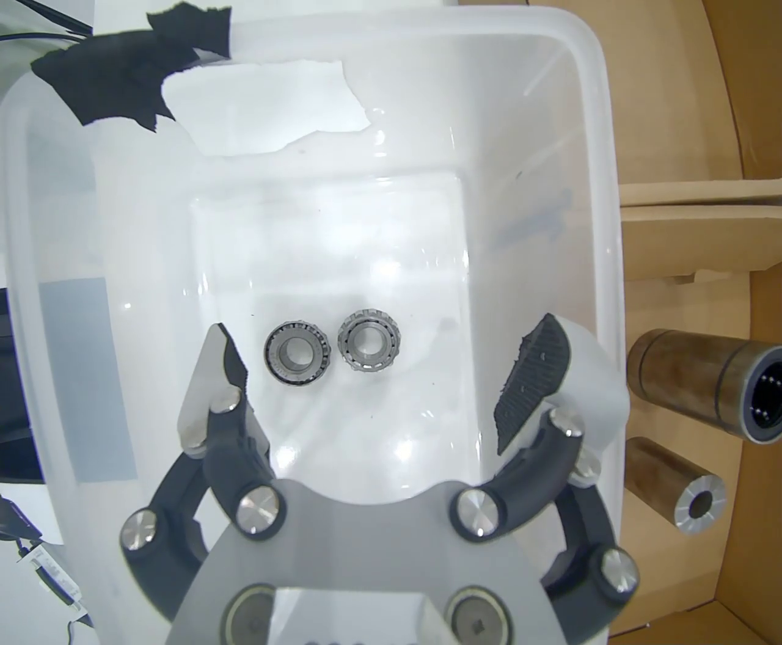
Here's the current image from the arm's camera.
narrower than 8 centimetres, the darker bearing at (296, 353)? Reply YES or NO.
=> YES
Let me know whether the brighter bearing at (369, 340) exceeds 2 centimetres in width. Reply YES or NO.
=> YES
